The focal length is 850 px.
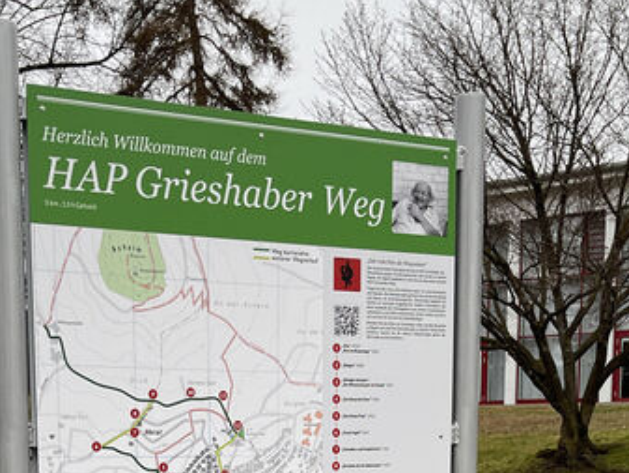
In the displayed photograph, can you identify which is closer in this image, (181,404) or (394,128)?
(181,404)

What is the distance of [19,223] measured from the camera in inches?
85.9

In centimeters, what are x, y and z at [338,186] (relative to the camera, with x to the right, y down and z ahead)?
(7, -15, 262)

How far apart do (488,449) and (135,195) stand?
63.3ft

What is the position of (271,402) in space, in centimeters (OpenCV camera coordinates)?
(-13, 49, 251)

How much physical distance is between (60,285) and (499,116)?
44.4 feet

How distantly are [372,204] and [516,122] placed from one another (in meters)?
12.8

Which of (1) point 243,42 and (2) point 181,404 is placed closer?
(2) point 181,404

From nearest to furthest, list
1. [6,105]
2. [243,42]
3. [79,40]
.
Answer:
[6,105]
[79,40]
[243,42]

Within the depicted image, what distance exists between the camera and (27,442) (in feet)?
7.12

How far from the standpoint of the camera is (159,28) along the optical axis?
15.5 meters

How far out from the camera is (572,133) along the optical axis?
574 inches

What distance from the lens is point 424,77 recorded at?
1508 centimetres

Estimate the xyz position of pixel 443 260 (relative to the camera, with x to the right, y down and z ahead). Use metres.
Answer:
(0.42, 0.08, 2.81)

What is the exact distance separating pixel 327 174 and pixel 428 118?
42.2 ft

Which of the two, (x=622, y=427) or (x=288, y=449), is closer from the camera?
(x=288, y=449)

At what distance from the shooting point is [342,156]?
2615mm

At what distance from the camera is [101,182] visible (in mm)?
2265

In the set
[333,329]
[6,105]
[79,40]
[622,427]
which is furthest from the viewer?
[622,427]

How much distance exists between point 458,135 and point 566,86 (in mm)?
12496

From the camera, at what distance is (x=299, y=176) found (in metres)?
2.55

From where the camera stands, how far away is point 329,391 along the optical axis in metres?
2.59

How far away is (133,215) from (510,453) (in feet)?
60.2
